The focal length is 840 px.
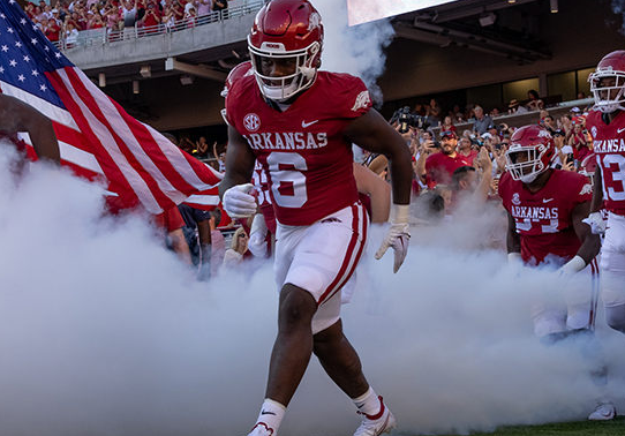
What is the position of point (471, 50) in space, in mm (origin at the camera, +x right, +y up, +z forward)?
(3558, 3765, 18948)

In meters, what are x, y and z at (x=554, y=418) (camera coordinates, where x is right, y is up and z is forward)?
(1.37, -1.14, 4.77)

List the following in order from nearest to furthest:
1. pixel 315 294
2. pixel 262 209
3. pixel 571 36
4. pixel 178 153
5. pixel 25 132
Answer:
pixel 315 294 → pixel 25 132 → pixel 262 209 → pixel 178 153 → pixel 571 36

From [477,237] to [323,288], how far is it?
4337 millimetres

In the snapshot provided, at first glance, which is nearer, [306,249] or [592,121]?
[306,249]

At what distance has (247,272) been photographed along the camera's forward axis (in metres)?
5.56

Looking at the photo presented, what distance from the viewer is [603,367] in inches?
206

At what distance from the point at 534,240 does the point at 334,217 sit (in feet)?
8.28

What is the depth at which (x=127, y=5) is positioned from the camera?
70.8 ft

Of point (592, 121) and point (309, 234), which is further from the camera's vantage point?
point (592, 121)

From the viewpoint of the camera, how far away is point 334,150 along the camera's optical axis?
11.5 ft

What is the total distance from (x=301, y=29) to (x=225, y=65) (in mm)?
18273

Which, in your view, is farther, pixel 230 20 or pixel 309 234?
pixel 230 20

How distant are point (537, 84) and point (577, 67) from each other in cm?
97

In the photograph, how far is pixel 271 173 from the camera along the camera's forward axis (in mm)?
3607

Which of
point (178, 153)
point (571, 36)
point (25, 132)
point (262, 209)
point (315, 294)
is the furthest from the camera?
point (571, 36)

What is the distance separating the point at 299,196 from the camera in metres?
3.53

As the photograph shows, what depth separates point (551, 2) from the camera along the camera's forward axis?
49.6 ft

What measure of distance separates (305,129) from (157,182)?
2.84 meters

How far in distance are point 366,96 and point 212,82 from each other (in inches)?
796

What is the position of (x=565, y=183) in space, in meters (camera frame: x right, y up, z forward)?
(1.62, 0.22, 5.40)

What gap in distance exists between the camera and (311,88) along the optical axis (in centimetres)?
343

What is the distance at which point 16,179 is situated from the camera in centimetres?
378
